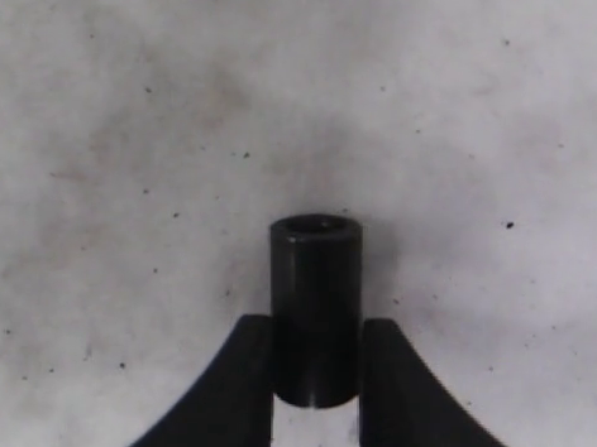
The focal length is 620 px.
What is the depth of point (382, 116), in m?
0.126
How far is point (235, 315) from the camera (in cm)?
13.0
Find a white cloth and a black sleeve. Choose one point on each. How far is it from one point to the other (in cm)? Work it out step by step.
White cloth: at (95, 99), depth ≈ 12.3 cm
Black sleeve: at (316, 275), depth ≈ 11.1 cm
Difference across the image ≈ 5.4 cm
Depth difference = 12.3 − 11.1 = 1.2 cm
Straight-line distance = √(difference across the image² + depth difference²) = √(5.4² + 1.2²) = 5.5 cm
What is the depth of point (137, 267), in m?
0.127
